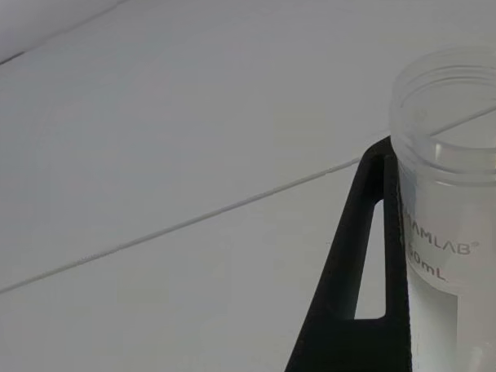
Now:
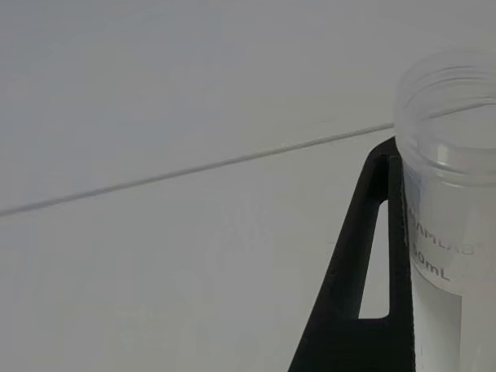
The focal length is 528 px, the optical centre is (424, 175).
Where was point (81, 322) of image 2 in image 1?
[191, 341]
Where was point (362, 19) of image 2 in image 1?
[414, 24]
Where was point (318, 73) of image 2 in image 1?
[378, 83]
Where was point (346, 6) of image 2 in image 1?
[397, 14]
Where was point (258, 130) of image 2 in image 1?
[327, 146]
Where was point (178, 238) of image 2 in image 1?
[266, 257]
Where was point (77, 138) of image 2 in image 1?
[171, 174]
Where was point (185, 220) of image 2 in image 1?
[271, 239]
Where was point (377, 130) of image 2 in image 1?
[440, 132]
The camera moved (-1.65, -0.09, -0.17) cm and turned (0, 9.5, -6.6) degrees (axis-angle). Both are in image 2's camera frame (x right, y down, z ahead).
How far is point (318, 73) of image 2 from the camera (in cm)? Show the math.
In image 1: (378, 83)
Lens distortion: small
Corrected for the turn = (378, 83) rotated by (0, -9.5, 6.6) degrees = (299, 71)
Parallax in x = 299 − 318 = -19 px
Pixels from centre = 299 − 424 = -125 px
Depth = (focal length × move right − pixels from centre × move ahead) / parallax = (528 × (-1.65) − (-125) × (-0.17)) / (-19) = (-871.2 − 21.25) / (-19) = -892.45 / (-19) = 47.0 cm
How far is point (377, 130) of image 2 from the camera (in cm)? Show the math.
In image 1: (440, 132)
Lens distortion: small
Corrected for the turn = (440, 132) rotated by (0, -9.5, 6.6) degrees = (357, 129)
Parallax in x = 357 − 377 = -20 px
Pixels from centre = 357 − 424 = -67 px
Depth = (focal length × move right − pixels from centre × move ahead) / parallax = (528 × (-1.65) − (-67) × (-0.17)) / (-20) = (-871.2 − 11.39) / (-20) = -882.59 / (-20) = 44.1 cm
